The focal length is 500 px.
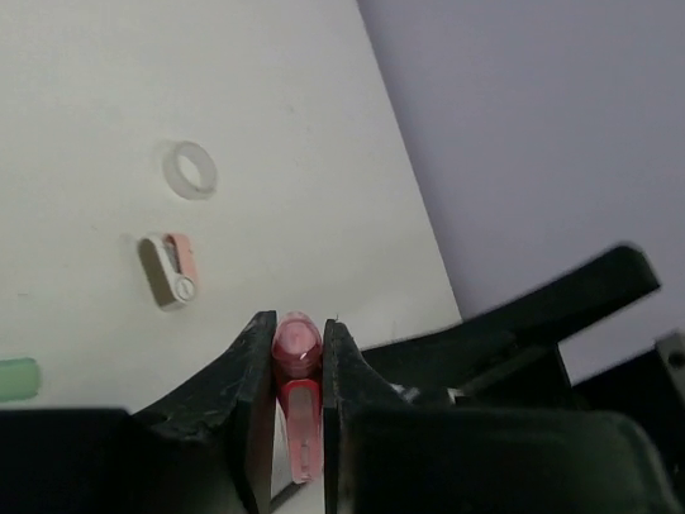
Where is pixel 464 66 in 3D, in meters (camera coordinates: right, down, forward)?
(0.201, -0.315, 0.839)

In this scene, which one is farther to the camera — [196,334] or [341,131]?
[341,131]

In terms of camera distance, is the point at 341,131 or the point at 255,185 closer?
the point at 255,185

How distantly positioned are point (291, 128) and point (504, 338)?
50.5 cm

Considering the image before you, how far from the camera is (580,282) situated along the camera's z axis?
0.191 meters

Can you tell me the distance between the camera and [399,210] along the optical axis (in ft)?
2.657

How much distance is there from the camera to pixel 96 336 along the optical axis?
1.217ft

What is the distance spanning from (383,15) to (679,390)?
2.840ft

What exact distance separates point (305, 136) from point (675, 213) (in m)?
0.530

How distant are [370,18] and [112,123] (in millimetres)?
630

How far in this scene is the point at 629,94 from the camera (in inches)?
28.39

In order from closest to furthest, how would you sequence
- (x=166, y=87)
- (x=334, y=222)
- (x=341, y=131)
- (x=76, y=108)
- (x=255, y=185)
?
(x=76, y=108)
(x=166, y=87)
(x=255, y=185)
(x=334, y=222)
(x=341, y=131)

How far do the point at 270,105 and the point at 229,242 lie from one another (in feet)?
0.678

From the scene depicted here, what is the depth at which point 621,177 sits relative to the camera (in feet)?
2.445

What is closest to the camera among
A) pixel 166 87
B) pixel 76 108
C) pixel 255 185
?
pixel 76 108

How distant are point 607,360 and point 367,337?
42.3cm

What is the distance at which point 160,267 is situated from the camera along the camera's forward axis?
0.406 m

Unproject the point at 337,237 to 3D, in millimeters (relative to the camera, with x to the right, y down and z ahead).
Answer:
(-7, -25, 653)

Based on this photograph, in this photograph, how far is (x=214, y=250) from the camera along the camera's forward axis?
0.485 metres

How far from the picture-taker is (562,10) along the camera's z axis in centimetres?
74.9

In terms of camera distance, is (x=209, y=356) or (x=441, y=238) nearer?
(x=209, y=356)

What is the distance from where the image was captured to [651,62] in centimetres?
70.2

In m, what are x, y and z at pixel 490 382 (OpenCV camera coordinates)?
(0.065, 0.055, 0.219)
